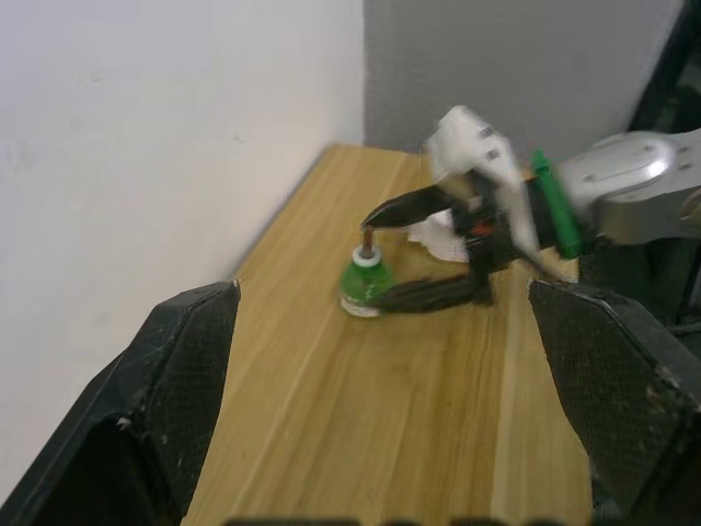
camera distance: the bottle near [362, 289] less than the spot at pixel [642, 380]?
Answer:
No
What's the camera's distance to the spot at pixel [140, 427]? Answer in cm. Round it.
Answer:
6 centimetres
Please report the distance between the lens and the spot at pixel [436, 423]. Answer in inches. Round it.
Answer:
11 inches
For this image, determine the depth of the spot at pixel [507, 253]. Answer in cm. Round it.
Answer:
26 centimetres
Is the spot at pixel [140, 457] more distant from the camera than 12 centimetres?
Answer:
No
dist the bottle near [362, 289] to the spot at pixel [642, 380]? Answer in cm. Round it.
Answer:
27 centimetres
